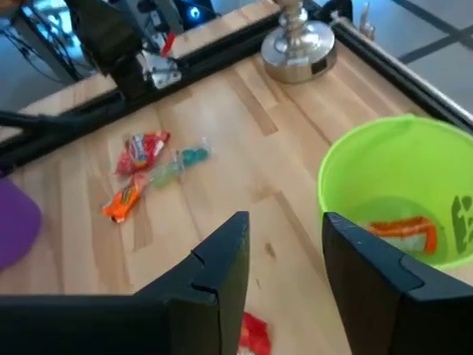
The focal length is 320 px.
Should a centred tool travel towards or away from the left side of the frame to grab the red candy at pixel column 145, row 143? towards
Is the statement 'the red candy at pixel column 145, row 143 is to the left of the gripper, as the camera sees it' false or true? true
Which way should a virtual pan shift the view, left or right, so that the round lime-green bucket at pixel column 406, row 169 drifts toward the centre? right
